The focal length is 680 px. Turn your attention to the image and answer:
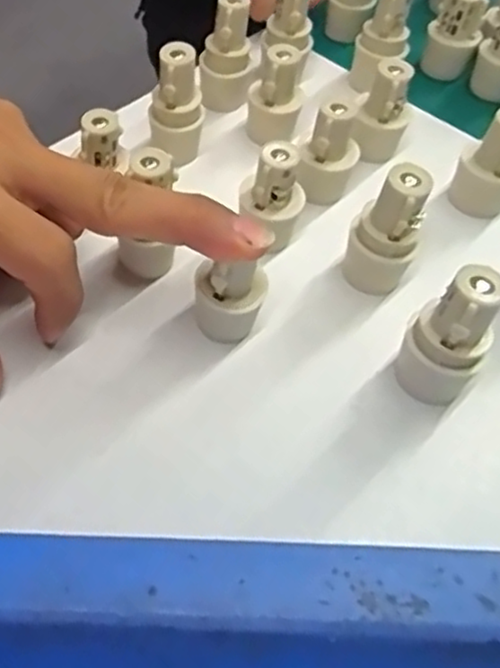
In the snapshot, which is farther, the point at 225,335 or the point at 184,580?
the point at 225,335

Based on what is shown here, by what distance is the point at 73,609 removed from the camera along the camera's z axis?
0.150 m

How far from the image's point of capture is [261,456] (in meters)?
0.223

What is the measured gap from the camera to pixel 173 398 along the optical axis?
22.8 cm

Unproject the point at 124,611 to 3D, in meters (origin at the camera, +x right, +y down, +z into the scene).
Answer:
(-0.027, 0.055, 0.152)

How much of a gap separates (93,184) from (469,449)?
0.461 feet

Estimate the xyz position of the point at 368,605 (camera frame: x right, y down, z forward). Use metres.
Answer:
(0.022, 0.053, 0.161)

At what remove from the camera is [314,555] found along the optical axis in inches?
6.49

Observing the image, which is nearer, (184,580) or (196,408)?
(184,580)

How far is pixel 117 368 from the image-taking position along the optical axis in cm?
23.1

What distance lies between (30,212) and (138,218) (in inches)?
1.29

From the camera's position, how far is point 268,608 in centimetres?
15.7

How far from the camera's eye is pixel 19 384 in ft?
0.732

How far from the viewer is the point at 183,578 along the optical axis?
0.157 m

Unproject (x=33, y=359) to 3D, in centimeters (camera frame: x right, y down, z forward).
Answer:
(-7.4, 0.8, 22.9)

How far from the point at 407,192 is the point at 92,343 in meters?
0.116

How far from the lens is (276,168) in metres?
0.232

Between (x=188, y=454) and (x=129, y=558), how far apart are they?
63 millimetres

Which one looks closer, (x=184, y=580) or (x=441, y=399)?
(x=184, y=580)

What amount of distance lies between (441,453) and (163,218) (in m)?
0.111

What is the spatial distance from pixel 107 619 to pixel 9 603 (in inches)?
0.80
